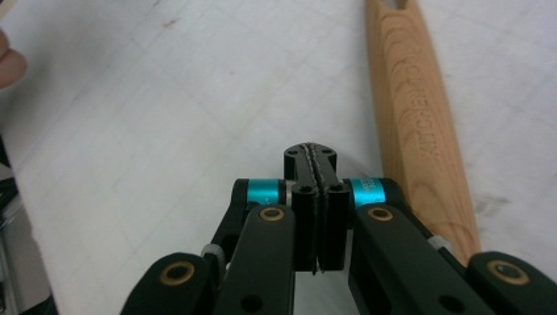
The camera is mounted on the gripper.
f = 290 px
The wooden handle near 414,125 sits 9.6 centimeters from the camera.
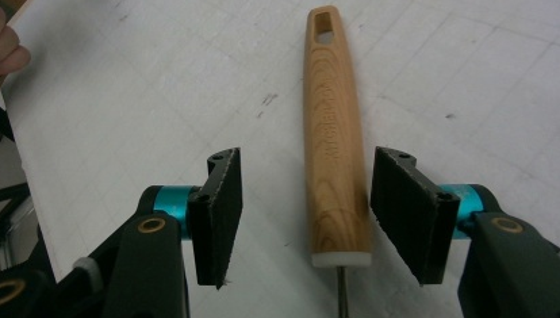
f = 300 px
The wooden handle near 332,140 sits 11.5 centimeters from the camera.
